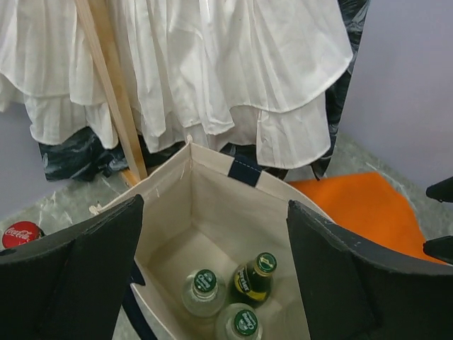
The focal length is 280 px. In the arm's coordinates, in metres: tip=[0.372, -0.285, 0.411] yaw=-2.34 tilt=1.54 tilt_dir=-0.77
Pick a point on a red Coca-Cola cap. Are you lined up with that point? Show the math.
Red Coca-Cola cap: at (24, 231)
Going straight down, the gripper lands at: (201, 309)
Error right in the picture ≈ -0.160 m
Error up in the picture ≈ 0.025 m
Picture right, in the arm's axes = (cos(yaw), sin(yaw)) = (cos(-2.34), sin(-2.34)) = (-0.696, -0.718)
Picture up, in the arm's axes = (-sin(yaw), cos(yaw)) = (0.718, -0.696)
Move = error right × picture right + error up × picture up = -0.160 × (-0.696, -0.718) + 0.025 × (0.718, -0.696) = (0.129, 0.097) m
Target = tip + move = (0.372, -0.285) + (0.129, 0.097) = (0.501, -0.188) m
Distance to move = √(0.129² + 0.097²) = 0.161 m
Lined up (within 0.02 m)? 0.161 ≥ 0.02, so no
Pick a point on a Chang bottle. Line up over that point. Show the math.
Chang bottle: at (205, 288)
Going straight down, the gripper lands at: (201, 309)
Error right in the picture ≈ 0.003 m
Error up in the picture ≈ 0.016 m
Picture right, in the arm's axes = (cos(yaw), sin(yaw)) = (cos(-2.34), sin(-2.34)) = (-0.696, -0.718)
Picture up, in the arm's axes = (-sin(yaw), cos(yaw)) = (0.718, -0.696)
Move = error right × picture right + error up × picture up = 0.003 × (-0.696, -0.718) + 0.016 × (0.718, -0.696) = (0.009, -0.013) m
Target = tip + move = (0.372, -0.285) + (0.009, -0.013) = (0.381, -0.298) m
Distance to move = √(0.009² + (-0.013)²) = 0.016 m
Already lined up (within 0.02 m)? 0.016 < 0.02, so yes
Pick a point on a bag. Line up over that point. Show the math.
Bag: at (216, 212)
Going straight down, the gripper lands at: (201, 309)
Error right in the picture ≈ 0.014 m
Error up in the picture ≈ 0.146 m
Picture right, in the arm's axes = (cos(yaw), sin(yaw)) = (cos(-2.34), sin(-2.34)) = (-0.696, -0.718)
Picture up, in the arm's axes = (-sin(yaw), cos(yaw)) = (0.718, -0.696)
Move = error right × picture right + error up × picture up = 0.014 × (-0.696, -0.718) + 0.146 × (0.718, -0.696) = (0.095, -0.112) m
Target = tip + move = (0.372, -0.285) + (0.095, -0.112) = (0.467, -0.397) m
Distance to move = √(0.095² + (-0.112)²) = 0.147 m
Already lined up (within 0.02 m)? 0.147 ≥ 0.02, so no
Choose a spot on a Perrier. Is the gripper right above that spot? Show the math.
Perrier: at (250, 285)
Going straight down, the gripper lands at: (201, 309)
Error right in the picture ≈ 0.066 m
Error up in the picture ≈ 0.032 m
Picture right, in the arm's axes = (cos(yaw), sin(yaw)) = (cos(-2.34), sin(-2.34)) = (-0.696, -0.718)
Picture up, in the arm's axes = (-sin(yaw), cos(yaw)) = (0.718, -0.696)
Move = error right × picture right + error up × picture up = 0.066 × (-0.696, -0.718) + 0.032 × (0.718, -0.696) = (-0.023, -0.070) m
Target = tip + move = (0.372, -0.285) + (-0.023, -0.070) = (0.349, -0.355) m
Distance to move = √((-0.023)² + (-0.070)²) = 0.074 m
Lined up (within 0.02 m)? 0.074 ≥ 0.02, so no
